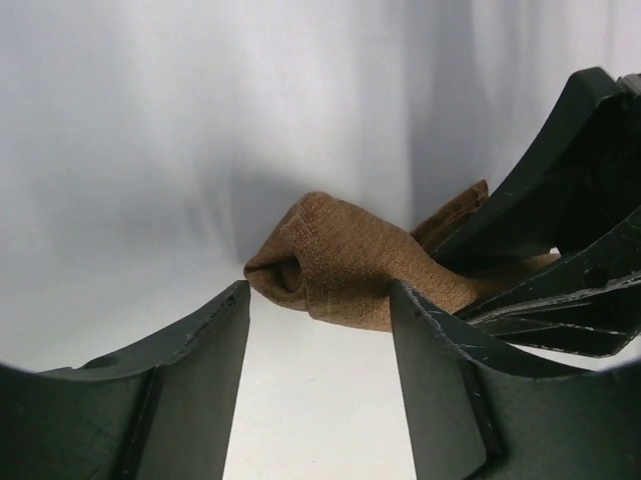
Depth estimate for the spot at pixel column 84, row 31, please. Round it.
Answer:
~5 inches
What's the camera's distance to the spot at pixel column 370, row 342? Round it.
Answer:
~8 inches
what is distance between the spot at pixel column 349, row 288 and the spot at pixel column 355, row 175
Round it.
Answer:
~3 inches
Tell me the distance from the camera to the spot at pixel column 355, row 175. Round it.
Answer:
~8 inches
